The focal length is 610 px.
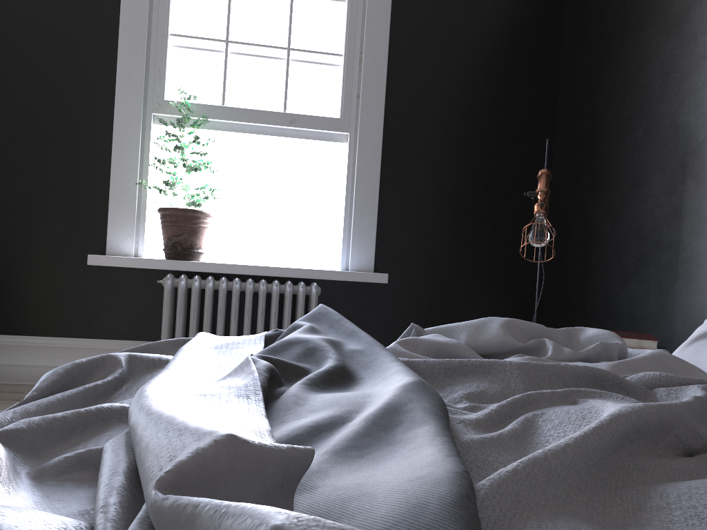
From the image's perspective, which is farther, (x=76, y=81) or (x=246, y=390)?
(x=76, y=81)

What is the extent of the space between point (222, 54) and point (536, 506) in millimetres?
4154

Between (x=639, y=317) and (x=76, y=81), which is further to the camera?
(x=76, y=81)

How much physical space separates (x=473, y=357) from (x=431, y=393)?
703 mm

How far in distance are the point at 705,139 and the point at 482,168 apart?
1.74 metres

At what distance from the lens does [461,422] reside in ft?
3.43

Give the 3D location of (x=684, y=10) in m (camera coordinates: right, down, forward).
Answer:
(1.82, -1.47, 3.37)

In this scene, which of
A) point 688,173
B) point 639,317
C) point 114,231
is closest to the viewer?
point 688,173

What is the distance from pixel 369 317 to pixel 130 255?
174 centimetres

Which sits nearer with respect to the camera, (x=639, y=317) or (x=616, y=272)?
(x=639, y=317)

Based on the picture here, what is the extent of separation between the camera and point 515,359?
1.57 meters

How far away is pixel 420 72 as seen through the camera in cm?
457

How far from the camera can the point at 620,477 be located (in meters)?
0.88

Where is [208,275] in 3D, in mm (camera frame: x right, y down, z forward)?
(-1032, -11, 4368)

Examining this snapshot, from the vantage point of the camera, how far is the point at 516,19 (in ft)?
15.4

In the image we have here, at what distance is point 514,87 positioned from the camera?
4693mm

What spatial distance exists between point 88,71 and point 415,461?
430 cm

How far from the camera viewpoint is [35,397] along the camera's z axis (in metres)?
1.19

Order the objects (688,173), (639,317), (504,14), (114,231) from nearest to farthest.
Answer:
(688,173) → (639,317) → (114,231) → (504,14)

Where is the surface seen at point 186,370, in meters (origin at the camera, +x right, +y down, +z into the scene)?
(-0.35, 0.20, 1.29)

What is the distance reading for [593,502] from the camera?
78 cm

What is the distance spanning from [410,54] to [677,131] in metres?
2.00

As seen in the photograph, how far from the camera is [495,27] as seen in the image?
15.3ft
